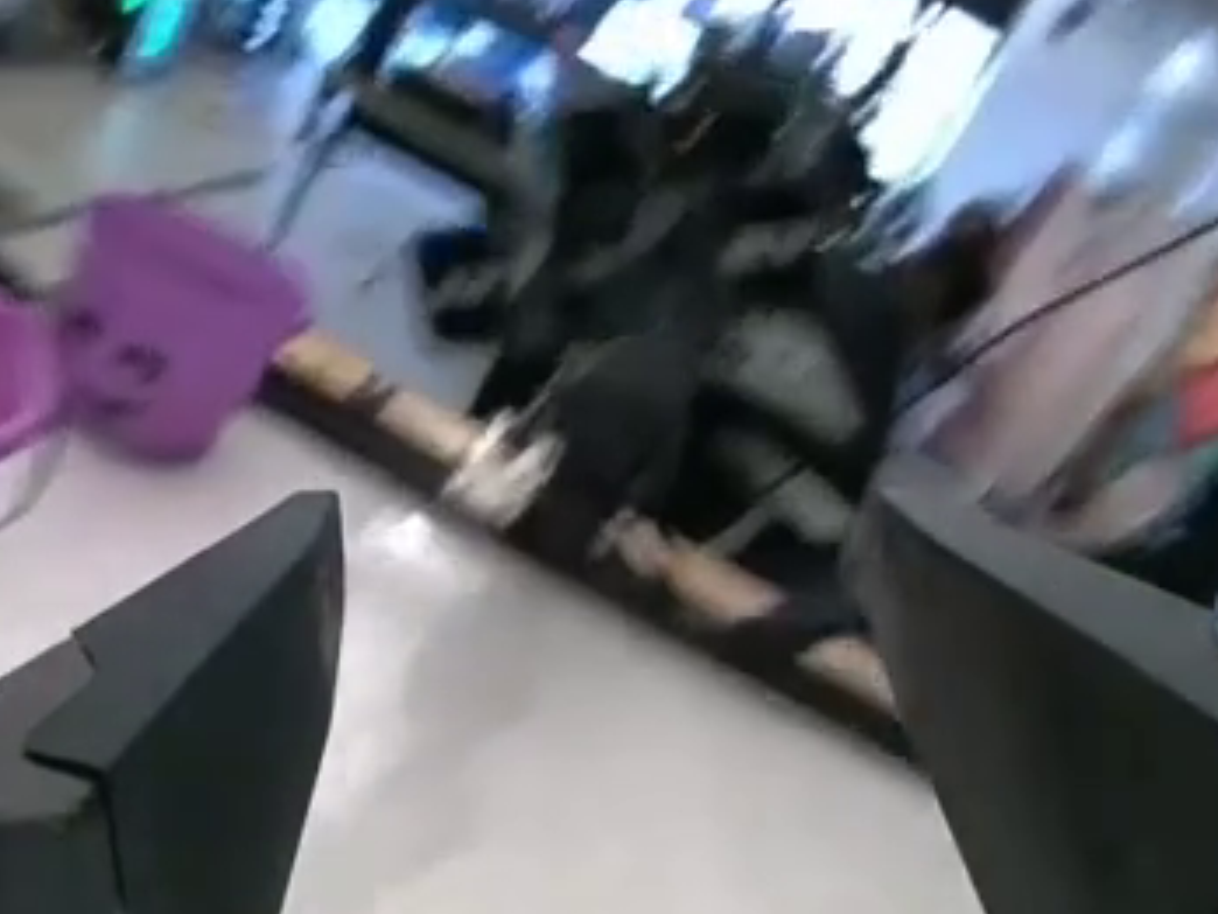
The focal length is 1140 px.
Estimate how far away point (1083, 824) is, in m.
0.073
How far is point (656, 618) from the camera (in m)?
0.786
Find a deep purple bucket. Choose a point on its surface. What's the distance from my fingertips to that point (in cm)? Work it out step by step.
Where the fingertips would meet: pixel (601, 560), depth ≈ 11.0 cm
Deep purple bucket: pixel (180, 316), depth ≈ 62.0 cm
Forward = object depth − fingertip depth = 62.0 − 11.0 = 51.0 cm
Right of the fingertips ≈ -18.3 cm
Down from the fingertips ≈ -4.4 cm
Total distance = √(forward² + right² + down²) = √(51.0² + (-18.3)² + (-4.4)²) = 54.4 cm
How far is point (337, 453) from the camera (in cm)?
78.4
